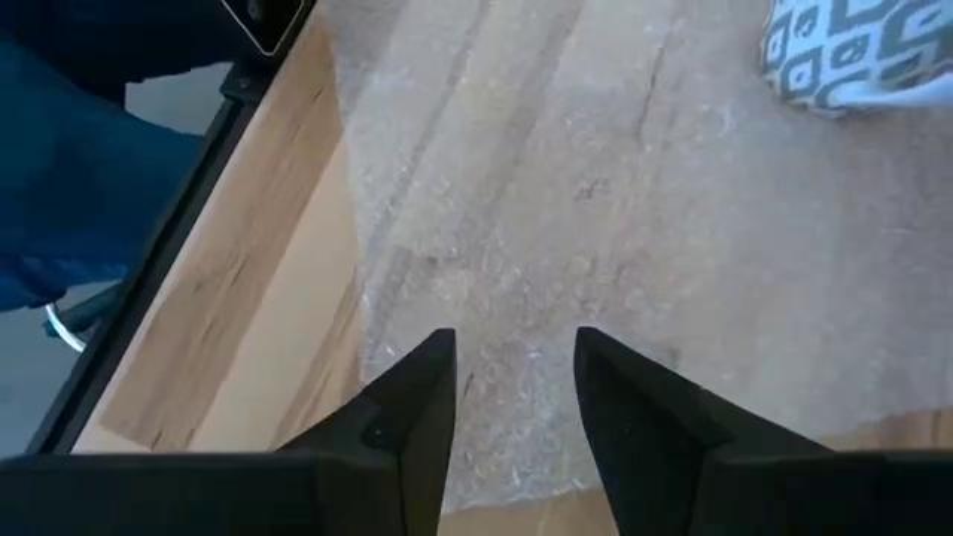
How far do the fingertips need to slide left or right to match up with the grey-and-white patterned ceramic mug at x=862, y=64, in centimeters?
13.1 to the right
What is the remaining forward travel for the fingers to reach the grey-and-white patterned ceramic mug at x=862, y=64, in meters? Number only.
0.094
